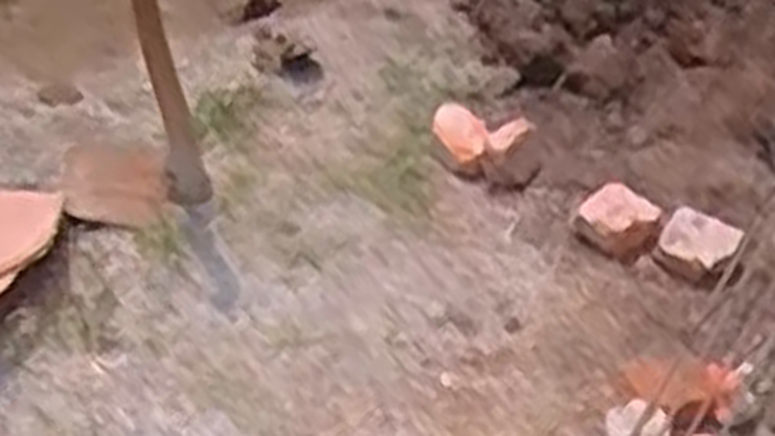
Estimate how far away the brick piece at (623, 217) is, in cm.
183.2
